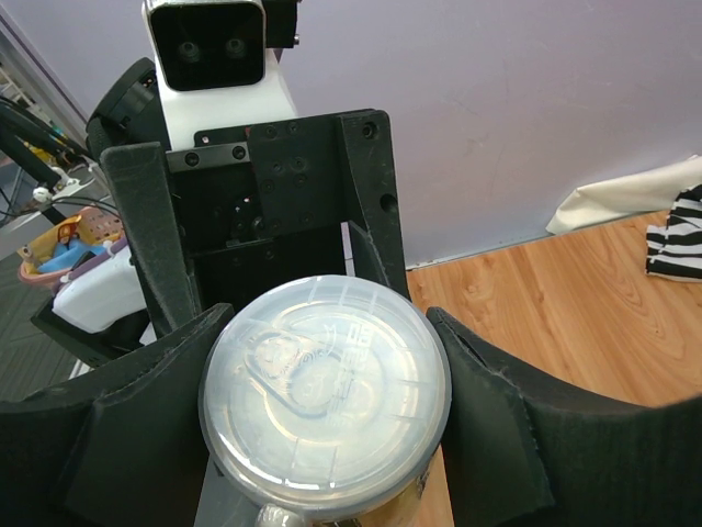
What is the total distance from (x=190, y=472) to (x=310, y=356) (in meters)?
0.043

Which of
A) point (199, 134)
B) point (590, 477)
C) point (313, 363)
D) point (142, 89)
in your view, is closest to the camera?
point (590, 477)

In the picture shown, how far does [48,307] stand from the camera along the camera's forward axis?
425mm

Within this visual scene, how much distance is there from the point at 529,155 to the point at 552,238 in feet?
0.474

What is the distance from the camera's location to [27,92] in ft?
1.808

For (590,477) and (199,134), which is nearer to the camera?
(590,477)

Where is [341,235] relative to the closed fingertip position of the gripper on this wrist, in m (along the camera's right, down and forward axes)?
(0.003, -0.032, 0.059)

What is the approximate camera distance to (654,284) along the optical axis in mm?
585

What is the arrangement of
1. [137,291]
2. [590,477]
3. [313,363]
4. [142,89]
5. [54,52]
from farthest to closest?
[54,52], [137,291], [142,89], [313,363], [590,477]

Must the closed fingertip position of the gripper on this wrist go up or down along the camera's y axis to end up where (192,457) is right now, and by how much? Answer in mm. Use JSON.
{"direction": "down", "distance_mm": 32}

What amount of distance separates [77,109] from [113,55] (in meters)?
0.103

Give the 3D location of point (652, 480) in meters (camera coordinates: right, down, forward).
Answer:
(0.032, 0.023, 0.044)

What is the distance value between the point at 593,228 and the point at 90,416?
2.487 ft

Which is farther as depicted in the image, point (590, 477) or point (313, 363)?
point (313, 363)

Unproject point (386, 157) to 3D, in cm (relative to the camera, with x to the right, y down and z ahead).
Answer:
(1.7, -4.4, 18.2)

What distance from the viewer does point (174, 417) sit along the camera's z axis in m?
0.099

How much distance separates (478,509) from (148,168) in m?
0.152

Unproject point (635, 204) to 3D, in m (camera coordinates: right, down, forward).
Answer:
(0.466, -0.090, 0.683)

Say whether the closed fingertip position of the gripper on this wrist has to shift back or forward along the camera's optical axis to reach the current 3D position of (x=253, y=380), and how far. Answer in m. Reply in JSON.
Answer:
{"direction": "back", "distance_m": 0.042}

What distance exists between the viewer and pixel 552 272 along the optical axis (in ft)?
2.132

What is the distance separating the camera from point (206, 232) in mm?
187

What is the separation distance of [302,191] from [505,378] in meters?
0.130

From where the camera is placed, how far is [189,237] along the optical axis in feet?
0.607

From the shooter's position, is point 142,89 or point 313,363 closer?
point 313,363

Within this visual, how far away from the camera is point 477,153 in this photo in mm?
642

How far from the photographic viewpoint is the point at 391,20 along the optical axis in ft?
1.654

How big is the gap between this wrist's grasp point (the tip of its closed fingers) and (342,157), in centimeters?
7.4
